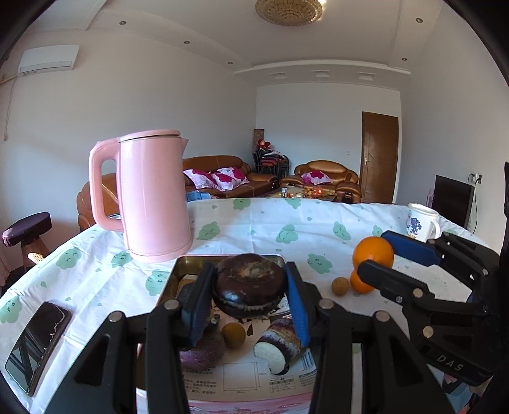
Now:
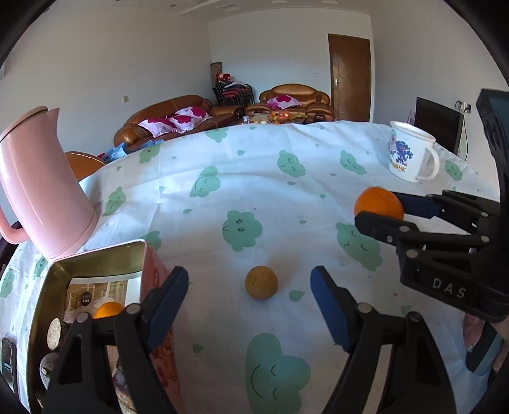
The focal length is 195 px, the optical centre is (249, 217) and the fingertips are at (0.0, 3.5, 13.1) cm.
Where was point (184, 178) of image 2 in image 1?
[270, 228]
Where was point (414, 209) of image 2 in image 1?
[412, 254]
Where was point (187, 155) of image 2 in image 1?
[272, 213]
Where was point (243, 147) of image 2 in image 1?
[311, 215]
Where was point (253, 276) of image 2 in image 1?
[338, 280]
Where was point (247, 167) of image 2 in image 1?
[314, 229]
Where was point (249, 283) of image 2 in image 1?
[336, 284]
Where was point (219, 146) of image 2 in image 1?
[295, 211]
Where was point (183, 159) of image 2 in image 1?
[269, 215]
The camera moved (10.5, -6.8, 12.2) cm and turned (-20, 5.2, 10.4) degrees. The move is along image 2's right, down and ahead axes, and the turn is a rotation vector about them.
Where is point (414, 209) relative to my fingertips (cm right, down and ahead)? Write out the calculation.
Match in image 1: (412, 254)
Lens distortion: too large to triangulate
Estimated depth: about 12.6 cm
Right of the camera: about 14.6 cm
Down from the camera: about -0.8 cm
Offset = (right, down, depth) - fingertips = (14.6, -0.8, 12.6) - (0.0, 3.5, 13.1) = (14.6, -4.3, -0.5) cm
Between the fingers? no
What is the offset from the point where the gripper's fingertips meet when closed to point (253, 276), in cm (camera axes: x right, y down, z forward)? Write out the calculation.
Match in image 1: (338, 280)
Lens distortion: too large to triangulate
Estimated depth: about 14.5 cm
Right of the camera = (x - centre x) * depth / focal length = (253 - 249) * 14.5 / 195 = 0.3 cm
Down from the camera = (y - centre y) * depth / focal length = (276 - 217) * 14.5 / 195 = 4.4 cm
Offset = (right, down, depth) - fingertips = (0.3, 4.4, 14.5) - (0.0, 3.5, 13.1) = (0.3, 0.9, 1.4) cm
Between the fingers? maybe
